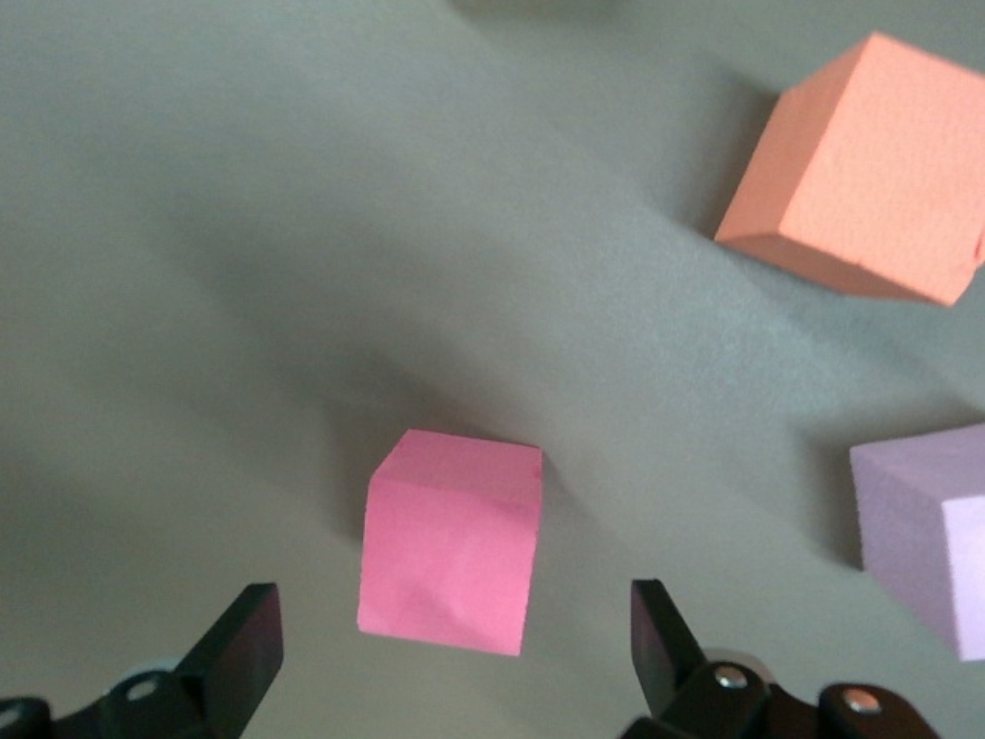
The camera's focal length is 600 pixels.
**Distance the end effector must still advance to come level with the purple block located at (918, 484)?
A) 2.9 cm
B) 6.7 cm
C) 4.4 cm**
C) 4.4 cm

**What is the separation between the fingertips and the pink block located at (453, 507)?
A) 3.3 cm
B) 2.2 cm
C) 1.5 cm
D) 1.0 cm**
A) 3.3 cm

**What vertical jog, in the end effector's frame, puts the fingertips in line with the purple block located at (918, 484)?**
Up: 1.5 cm.

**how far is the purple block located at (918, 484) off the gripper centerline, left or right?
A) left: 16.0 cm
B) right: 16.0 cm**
B) right: 16.0 cm

